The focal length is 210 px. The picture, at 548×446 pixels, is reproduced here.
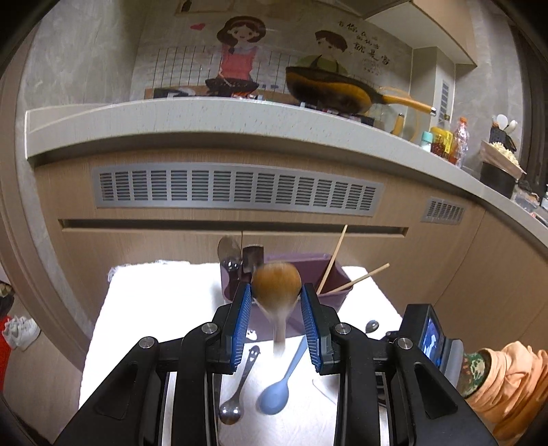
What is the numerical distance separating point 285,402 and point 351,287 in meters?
0.188

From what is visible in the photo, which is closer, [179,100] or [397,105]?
[179,100]

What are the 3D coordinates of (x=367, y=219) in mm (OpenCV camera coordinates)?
(208, -29, 440)

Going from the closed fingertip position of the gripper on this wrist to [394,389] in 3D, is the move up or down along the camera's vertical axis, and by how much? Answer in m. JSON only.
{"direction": "down", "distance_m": 0.017}

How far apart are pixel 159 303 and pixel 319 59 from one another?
102.1cm

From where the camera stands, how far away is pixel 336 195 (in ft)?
1.286

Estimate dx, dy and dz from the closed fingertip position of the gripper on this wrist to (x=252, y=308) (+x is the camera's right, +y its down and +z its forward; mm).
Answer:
(-27, 59, 116)

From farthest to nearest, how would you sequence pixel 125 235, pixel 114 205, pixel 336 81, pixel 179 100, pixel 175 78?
pixel 175 78 > pixel 336 81 > pixel 125 235 > pixel 114 205 > pixel 179 100

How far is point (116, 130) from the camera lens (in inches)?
8.83

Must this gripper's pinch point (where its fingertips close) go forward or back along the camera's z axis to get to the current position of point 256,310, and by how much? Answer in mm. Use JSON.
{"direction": "forward", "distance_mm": 120}

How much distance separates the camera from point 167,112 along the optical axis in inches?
9.34

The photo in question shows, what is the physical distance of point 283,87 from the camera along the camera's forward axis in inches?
28.50

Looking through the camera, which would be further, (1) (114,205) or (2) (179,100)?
(1) (114,205)

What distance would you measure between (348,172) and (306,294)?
331 mm

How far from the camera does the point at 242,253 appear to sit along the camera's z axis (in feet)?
0.965

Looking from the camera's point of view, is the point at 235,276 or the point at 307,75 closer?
the point at 235,276

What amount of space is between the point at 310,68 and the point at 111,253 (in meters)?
0.658

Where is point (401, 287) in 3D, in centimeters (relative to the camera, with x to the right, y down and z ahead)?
(44.9, 19.4, 62.9)

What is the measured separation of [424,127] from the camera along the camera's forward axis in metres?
0.745

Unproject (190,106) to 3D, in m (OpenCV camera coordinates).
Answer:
(-0.119, -0.177, 0.242)

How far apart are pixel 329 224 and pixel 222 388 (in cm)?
36.6

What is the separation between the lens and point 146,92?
23.44 inches

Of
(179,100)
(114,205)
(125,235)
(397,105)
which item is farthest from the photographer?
(397,105)

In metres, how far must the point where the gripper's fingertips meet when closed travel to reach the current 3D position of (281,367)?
0.208

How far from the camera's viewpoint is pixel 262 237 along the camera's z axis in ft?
1.350

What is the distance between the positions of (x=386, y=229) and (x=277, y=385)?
43.4 centimetres

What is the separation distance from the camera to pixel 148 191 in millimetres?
311
